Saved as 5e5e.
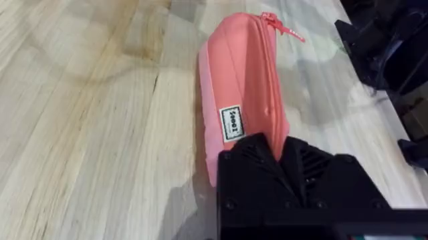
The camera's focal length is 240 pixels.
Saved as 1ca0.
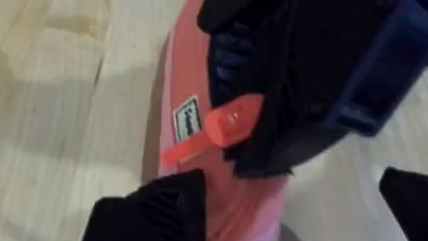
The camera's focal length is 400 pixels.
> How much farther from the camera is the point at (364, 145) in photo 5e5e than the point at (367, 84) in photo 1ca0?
248 mm.
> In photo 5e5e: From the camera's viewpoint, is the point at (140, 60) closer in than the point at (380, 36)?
Yep.
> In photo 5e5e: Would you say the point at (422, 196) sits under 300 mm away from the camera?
Nope.
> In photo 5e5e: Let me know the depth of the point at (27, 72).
235 mm.
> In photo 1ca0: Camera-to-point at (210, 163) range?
187 mm.
